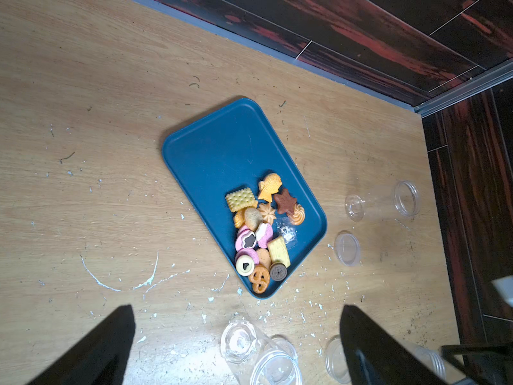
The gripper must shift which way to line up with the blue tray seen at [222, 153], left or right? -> left
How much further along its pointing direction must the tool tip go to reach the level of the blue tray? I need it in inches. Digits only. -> 12.7
